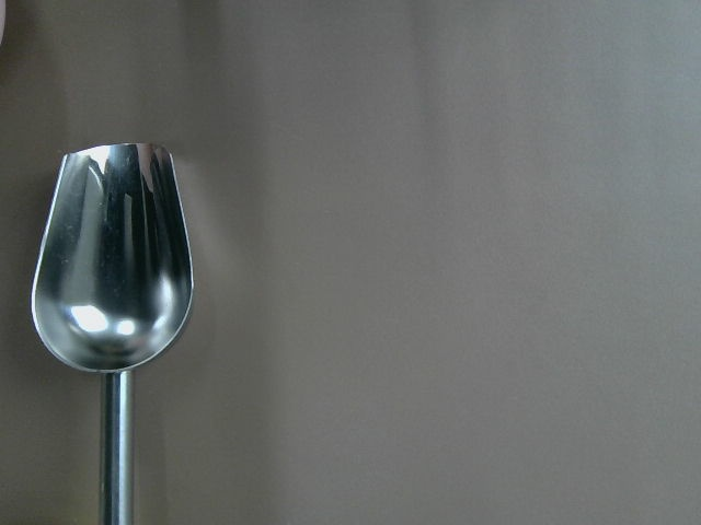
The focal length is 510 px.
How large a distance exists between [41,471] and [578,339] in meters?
0.38

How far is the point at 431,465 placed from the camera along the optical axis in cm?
34.8

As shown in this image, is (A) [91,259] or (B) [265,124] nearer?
(A) [91,259]

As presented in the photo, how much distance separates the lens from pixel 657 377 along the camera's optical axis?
345 mm

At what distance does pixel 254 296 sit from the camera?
0.34 m

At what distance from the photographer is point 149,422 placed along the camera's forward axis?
0.35 meters

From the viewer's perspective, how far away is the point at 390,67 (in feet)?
1.12

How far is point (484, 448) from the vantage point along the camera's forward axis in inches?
13.66

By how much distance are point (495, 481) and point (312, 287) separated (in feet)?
0.60

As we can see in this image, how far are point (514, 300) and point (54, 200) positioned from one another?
0.30m

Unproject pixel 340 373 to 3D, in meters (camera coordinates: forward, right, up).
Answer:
(0.346, -0.008, -0.077)

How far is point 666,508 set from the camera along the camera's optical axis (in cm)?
34.7

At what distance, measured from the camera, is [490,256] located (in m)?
0.34

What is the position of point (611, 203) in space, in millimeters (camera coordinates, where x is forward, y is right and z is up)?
(342, 175, 38)

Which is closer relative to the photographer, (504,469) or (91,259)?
(91,259)

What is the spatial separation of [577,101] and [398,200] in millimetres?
138

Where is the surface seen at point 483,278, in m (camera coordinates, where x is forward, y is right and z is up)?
(0.344, 0.089, -0.012)

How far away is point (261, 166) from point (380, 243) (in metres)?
0.10

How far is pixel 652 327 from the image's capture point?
0.34 metres

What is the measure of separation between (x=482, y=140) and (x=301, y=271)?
151mm
